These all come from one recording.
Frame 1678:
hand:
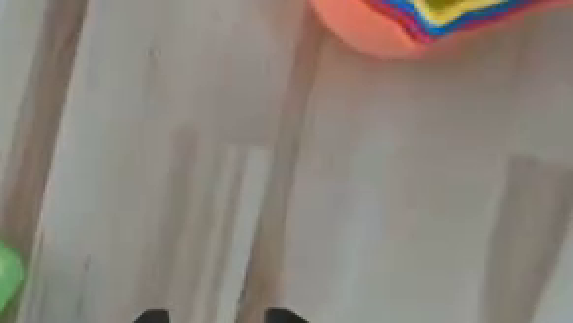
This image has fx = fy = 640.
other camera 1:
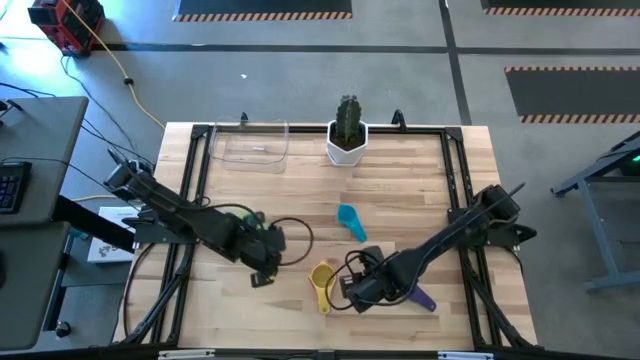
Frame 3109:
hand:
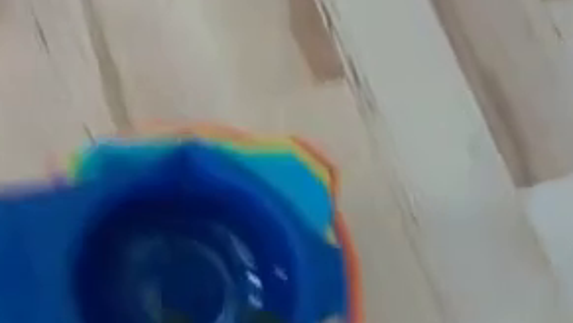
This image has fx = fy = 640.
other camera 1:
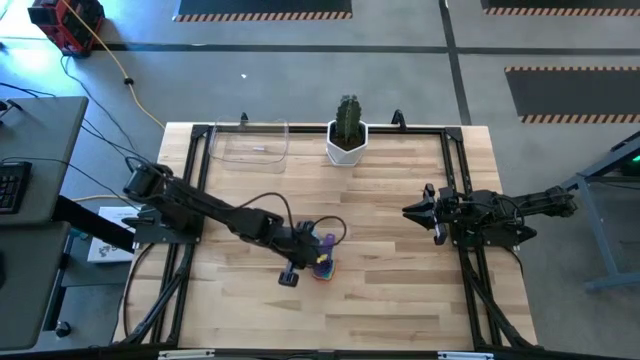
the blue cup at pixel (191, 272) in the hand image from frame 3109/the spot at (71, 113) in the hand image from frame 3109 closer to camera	the blue cup at pixel (191, 272) in the hand image from frame 3109
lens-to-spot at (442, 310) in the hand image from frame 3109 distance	22.2 cm
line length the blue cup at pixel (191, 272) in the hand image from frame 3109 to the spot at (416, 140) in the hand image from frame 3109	12.9 cm
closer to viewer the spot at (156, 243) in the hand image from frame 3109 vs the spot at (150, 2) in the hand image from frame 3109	the spot at (156, 243) in the hand image from frame 3109
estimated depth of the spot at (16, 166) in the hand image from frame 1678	25.1 cm
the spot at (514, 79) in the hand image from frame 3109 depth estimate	26.6 cm
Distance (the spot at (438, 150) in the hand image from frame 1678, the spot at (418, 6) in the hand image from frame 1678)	7.8 cm
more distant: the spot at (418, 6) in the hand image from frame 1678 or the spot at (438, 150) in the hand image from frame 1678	the spot at (438, 150) in the hand image from frame 1678
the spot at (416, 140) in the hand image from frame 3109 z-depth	24.6 cm
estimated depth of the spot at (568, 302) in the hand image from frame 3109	23.3 cm
